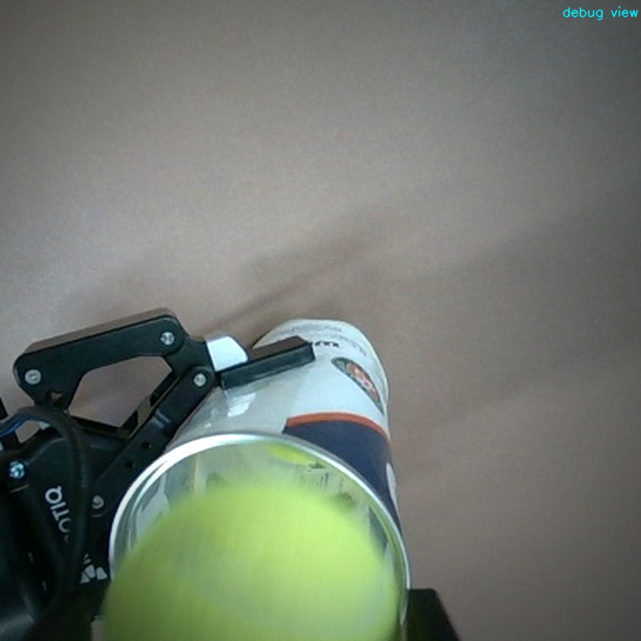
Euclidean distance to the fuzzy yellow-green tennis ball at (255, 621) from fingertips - 1.1 inches
